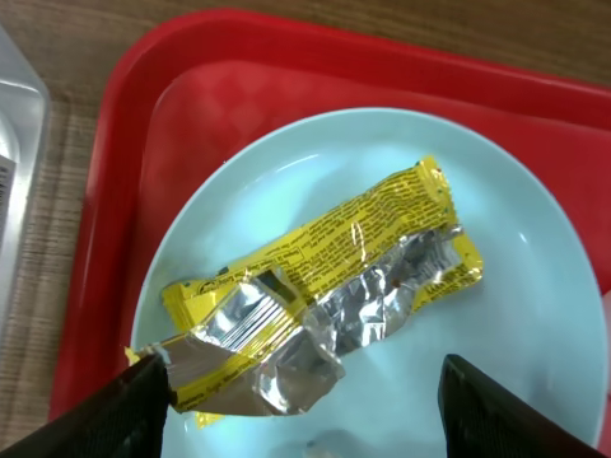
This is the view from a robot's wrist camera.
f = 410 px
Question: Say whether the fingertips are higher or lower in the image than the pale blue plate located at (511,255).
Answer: lower

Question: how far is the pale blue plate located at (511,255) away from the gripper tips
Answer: about 0.128 metres

